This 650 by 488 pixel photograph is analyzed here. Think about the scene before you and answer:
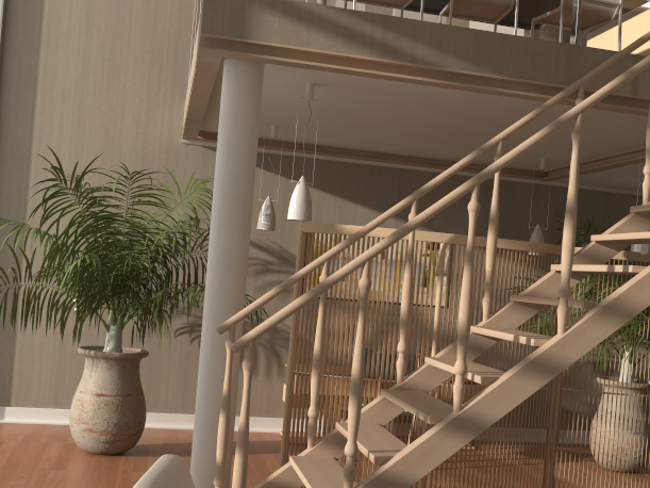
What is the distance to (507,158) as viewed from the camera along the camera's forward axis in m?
3.76

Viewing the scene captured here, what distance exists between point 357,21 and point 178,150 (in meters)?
3.58

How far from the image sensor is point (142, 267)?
266 inches

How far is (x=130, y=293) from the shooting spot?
264 inches

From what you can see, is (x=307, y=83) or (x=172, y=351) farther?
(x=172, y=351)

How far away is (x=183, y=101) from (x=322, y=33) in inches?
139

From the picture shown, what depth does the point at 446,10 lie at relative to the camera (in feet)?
19.9

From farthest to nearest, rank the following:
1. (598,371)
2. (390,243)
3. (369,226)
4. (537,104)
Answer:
1. (598,371)
2. (537,104)
3. (369,226)
4. (390,243)

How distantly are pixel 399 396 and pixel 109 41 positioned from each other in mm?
4804

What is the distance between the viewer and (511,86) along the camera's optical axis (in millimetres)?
4930

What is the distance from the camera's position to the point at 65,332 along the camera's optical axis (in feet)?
25.8

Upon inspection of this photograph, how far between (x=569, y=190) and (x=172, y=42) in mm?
5005

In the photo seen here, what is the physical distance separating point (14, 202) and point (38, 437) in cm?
189

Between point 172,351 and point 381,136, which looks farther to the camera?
point 172,351

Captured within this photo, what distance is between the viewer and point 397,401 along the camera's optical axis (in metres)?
4.26

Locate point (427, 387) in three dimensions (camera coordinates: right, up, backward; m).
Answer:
(0.51, -0.71, -4.63)

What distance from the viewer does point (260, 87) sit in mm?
4824

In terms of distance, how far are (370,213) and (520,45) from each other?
3.55m

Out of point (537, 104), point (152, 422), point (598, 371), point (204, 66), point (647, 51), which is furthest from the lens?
point (598, 371)

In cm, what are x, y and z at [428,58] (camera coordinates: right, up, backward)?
(53, 94, -480)

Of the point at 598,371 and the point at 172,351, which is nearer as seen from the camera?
the point at 172,351

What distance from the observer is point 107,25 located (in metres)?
7.95

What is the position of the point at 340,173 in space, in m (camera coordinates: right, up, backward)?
(0.14, 0.61, -8.26)
